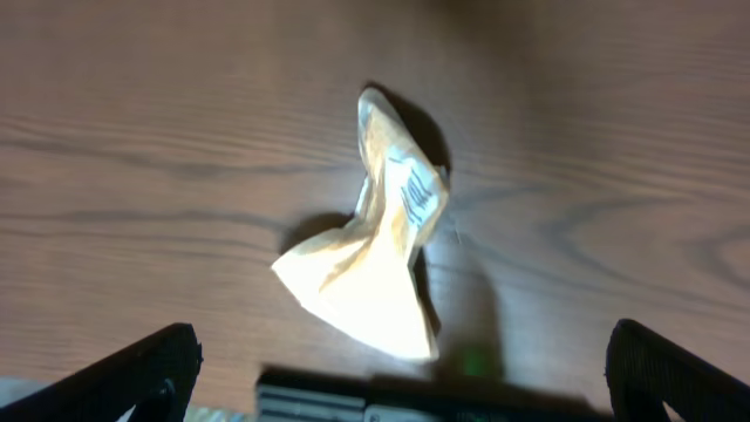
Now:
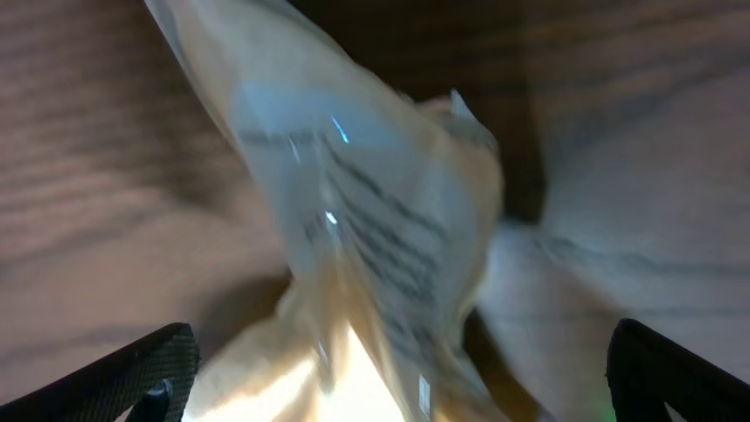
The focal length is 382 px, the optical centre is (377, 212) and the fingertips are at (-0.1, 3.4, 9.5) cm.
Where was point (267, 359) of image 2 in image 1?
[339, 240]
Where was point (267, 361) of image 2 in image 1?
[339, 240]
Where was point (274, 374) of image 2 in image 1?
[342, 245]
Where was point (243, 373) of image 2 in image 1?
[328, 242]
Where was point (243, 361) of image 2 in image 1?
[329, 238]
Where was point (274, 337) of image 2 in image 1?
[342, 234]
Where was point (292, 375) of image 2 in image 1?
[351, 246]
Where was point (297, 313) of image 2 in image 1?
[355, 227]
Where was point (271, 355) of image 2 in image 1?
[340, 239]
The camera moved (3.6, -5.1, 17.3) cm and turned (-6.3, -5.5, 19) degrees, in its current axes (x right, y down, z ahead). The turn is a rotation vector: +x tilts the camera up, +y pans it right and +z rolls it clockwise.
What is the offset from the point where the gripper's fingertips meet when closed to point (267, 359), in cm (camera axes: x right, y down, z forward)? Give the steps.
Same point in image 1: (339, 240)
Lens distortion: small
Corrected for the turn = (339, 240) rotated by (6.3, 5.5, -19) degrees = (379, 203)
Parallax in y = 203 − 359 = -156 px
Pixels from centre = 203 − 212 = -9 px
Depth = (focal length × move down − pixels from centre × move ahead) ÷ parallax = (382 × (-5.1) − (-9) × 17.3) ÷ (-156) = (-1948.2 − (-155.7)) ÷ (-156) = -1792.5 ÷ (-156) = 11.5 cm
Right of the camera = (x − centre x) × depth ÷ focal length = (267 − 377) × 11.5 ÷ 382 = -3.3 cm
Down from the camera = (y − centre y) × depth ÷ focal length = (359 − 212) × 11.5 ÷ 382 = 4.4 cm
Offset = (right, down, depth) − fingertips = (-3.3, 4.4, 11.5) − (-0.1, 3.4, 9.5) = (-3.2, 1.0, 2.0) cm
Between the fingers? no
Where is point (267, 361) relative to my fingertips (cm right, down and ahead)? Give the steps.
Same point in image 1: (339, 240)
Lens distortion: small
Corrected for the turn = (339, 240) rotated by (6.3, 5.5, -19) degrees = (379, 203)
Parallax in y = 203 − 361 = -158 px
Pixels from centre = 203 − 212 = -9 px
Depth = (focal length × move down − pixels from centre × move ahead) ÷ parallax = (382 × (-5.1) − (-9) × 17.3) ÷ (-158) = (-1948.2 − (-155.7)) ÷ (-158) = -1792.5 ÷ (-158) = 11.3 cm
Right of the camera = (x − centre x) × depth ÷ focal length = (267 − 377) × 11.3 ÷ 382 = -3.3 cm
Down from the camera = (y − centre y) × depth ÷ focal length = (361 − 212) × 11.3 ÷ 382 = 4.4 cm
Offset = (right, down, depth) − fingertips = (-3.3, 4.4, 11.3) − (-0.1, 3.4, 9.5) = (-3.2, 1.0, 1.8) cm
Between the fingers? maybe
